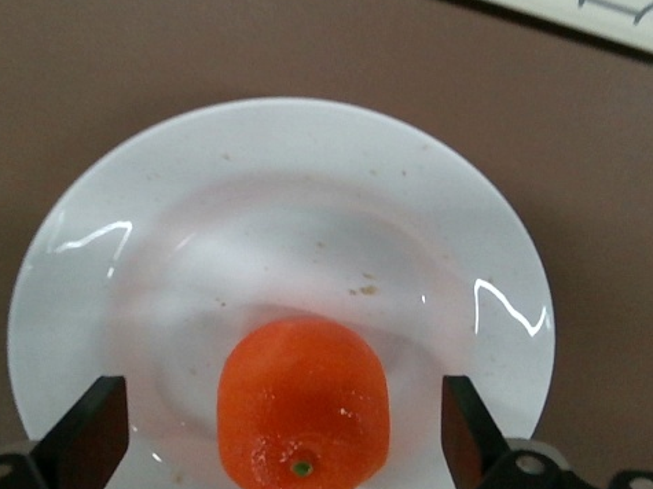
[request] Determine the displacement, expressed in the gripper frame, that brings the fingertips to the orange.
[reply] right: 0.2 inches, down: 1.1 inches and forward: 1.0 inches
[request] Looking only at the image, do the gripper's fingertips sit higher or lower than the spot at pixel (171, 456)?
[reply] higher
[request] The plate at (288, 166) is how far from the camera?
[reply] 8.3 inches
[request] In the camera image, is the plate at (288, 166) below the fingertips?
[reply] no
